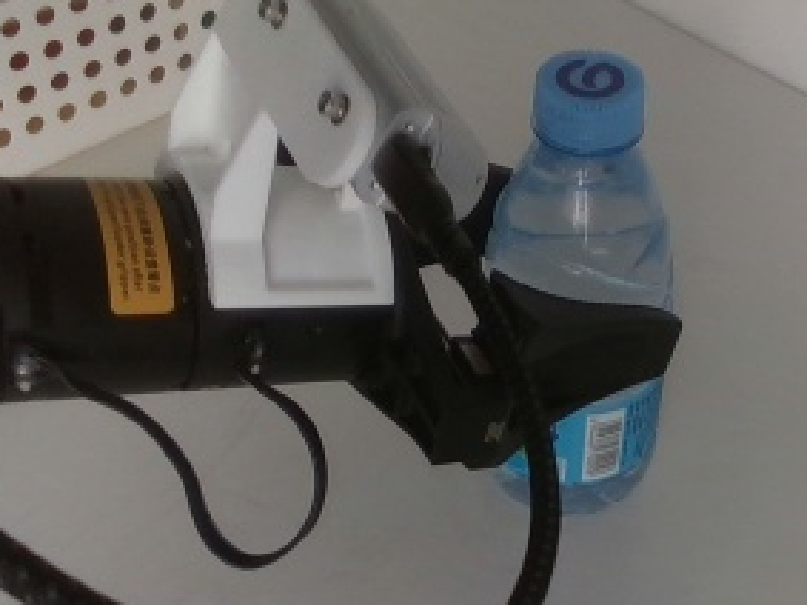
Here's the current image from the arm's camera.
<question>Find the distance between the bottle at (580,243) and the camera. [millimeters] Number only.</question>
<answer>387</answer>
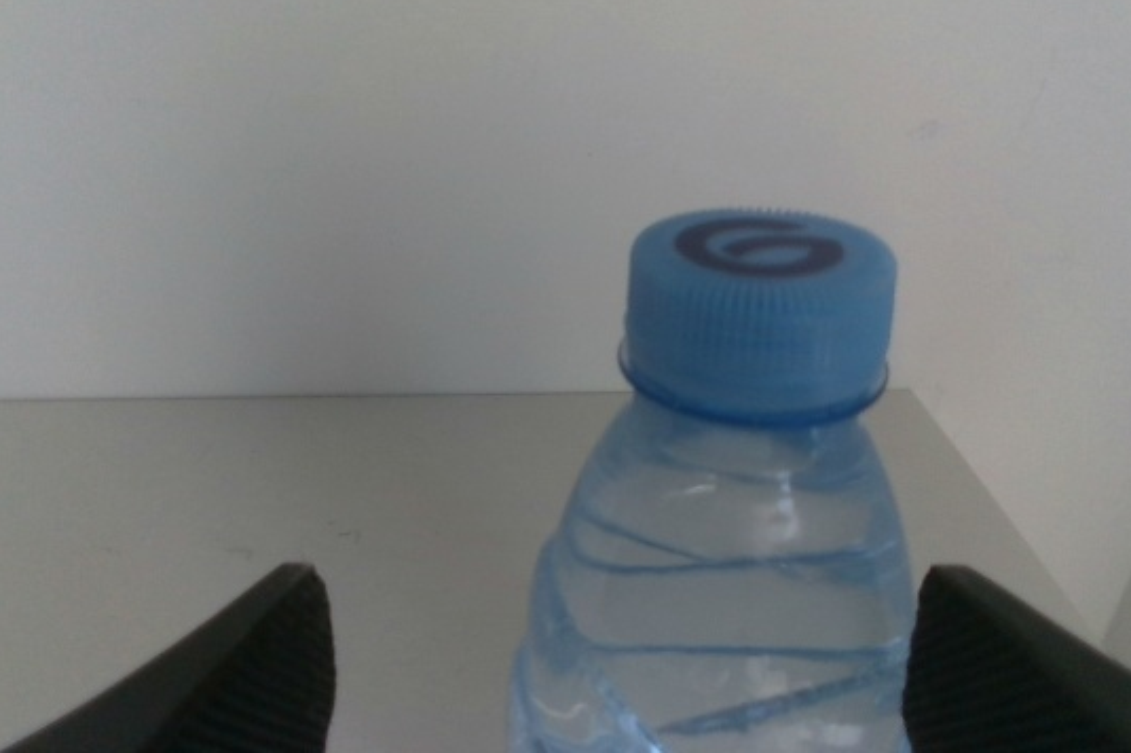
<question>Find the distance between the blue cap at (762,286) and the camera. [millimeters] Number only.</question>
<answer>368</answer>
